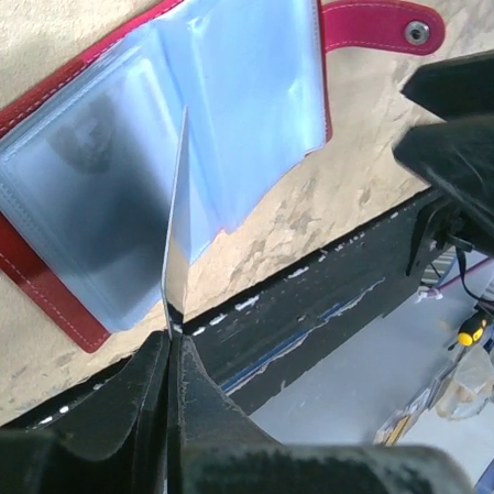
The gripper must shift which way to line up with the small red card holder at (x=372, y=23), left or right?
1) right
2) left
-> 1
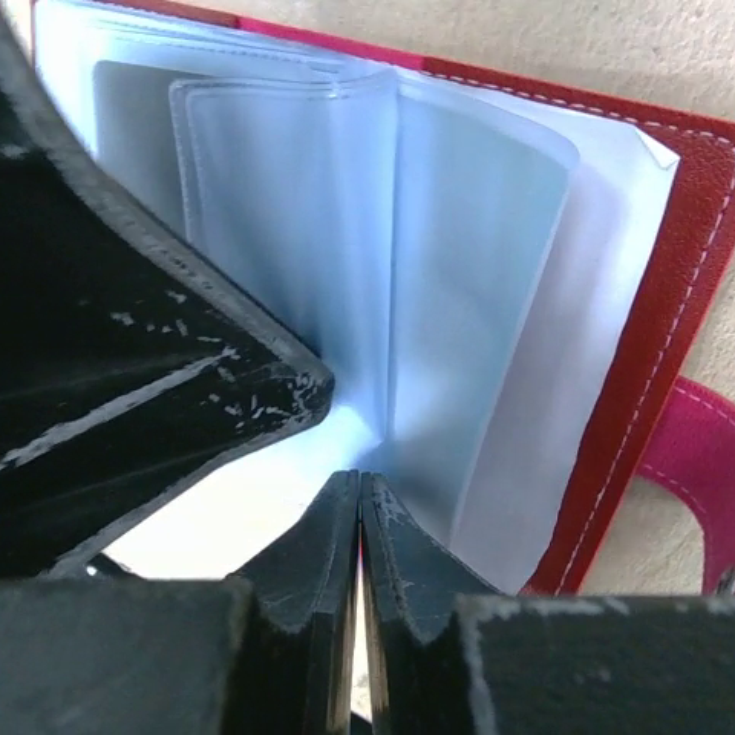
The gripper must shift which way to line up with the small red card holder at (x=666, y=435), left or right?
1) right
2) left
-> 1
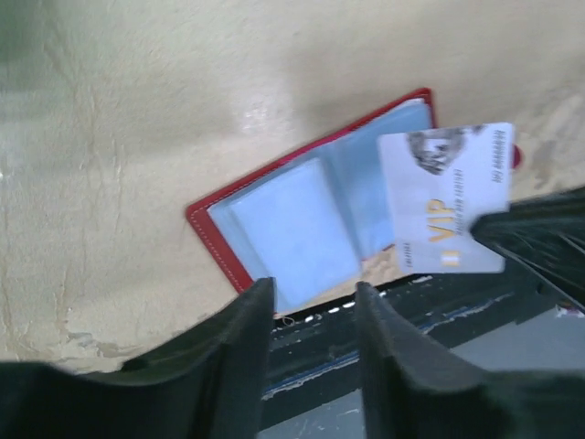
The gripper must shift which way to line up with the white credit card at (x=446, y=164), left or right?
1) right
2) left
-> 1
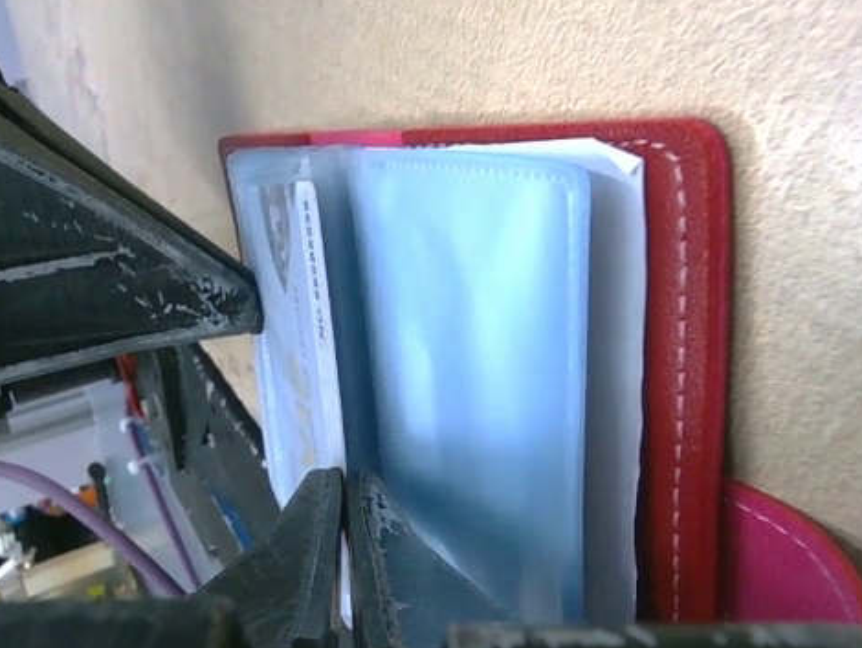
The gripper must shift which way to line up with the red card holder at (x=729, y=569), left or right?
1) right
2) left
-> 1
